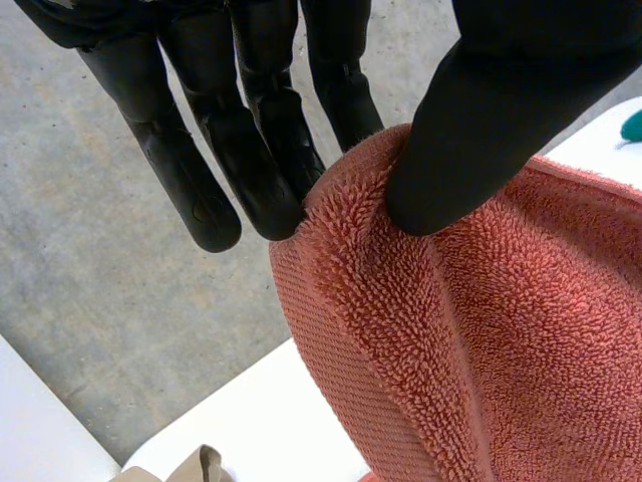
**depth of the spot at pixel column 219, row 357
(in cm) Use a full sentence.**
The range from the camera to the spot at pixel column 219, row 357 is 67.4 cm.

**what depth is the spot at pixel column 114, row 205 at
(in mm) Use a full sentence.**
The depth of the spot at pixel column 114, row 205 is 603 mm.

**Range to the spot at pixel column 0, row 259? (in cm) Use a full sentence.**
The spot at pixel column 0, row 259 sits 56.8 cm from the camera.

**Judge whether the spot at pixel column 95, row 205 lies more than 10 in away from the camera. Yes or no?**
yes

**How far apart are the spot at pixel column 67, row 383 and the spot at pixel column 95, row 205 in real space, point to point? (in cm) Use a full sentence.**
The vector from the spot at pixel column 67, row 383 to the spot at pixel column 95, row 205 has a length of 28.3 cm.

